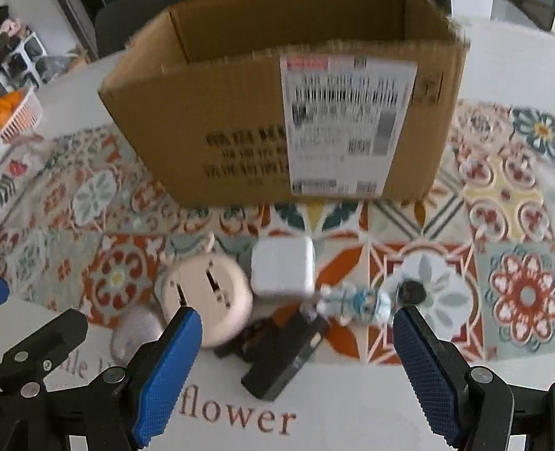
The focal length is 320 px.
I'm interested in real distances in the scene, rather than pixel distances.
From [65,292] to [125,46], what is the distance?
670 millimetres

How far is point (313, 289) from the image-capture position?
221mm

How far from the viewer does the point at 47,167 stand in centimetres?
43.0

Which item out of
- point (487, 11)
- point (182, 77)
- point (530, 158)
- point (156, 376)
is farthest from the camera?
point (487, 11)

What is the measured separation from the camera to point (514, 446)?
0.453 ft

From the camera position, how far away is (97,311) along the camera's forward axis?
26.9cm

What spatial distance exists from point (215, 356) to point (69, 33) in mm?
2037

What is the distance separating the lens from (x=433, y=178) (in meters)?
0.23

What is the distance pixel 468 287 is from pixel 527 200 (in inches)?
4.64

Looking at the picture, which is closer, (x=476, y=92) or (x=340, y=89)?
(x=340, y=89)

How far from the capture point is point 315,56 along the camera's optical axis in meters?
0.15

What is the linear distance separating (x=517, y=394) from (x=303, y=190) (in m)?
0.22

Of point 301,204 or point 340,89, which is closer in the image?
point 340,89

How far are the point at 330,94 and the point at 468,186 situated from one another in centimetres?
17.4

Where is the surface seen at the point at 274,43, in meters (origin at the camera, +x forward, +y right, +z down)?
(0.279, -0.005, -0.181)

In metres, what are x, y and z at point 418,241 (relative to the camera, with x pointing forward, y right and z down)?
(0.240, 0.115, 0.013)

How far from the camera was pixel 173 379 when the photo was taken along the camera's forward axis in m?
0.09

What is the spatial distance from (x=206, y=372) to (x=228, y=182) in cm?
15.3

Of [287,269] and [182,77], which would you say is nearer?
[182,77]

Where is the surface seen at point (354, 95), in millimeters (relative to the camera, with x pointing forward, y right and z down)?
(168, 43, -75)

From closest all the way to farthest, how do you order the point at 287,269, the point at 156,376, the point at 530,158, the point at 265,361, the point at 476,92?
the point at 156,376
the point at 265,361
the point at 287,269
the point at 530,158
the point at 476,92

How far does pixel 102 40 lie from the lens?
26.05 inches

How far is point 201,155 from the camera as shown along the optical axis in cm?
22.9
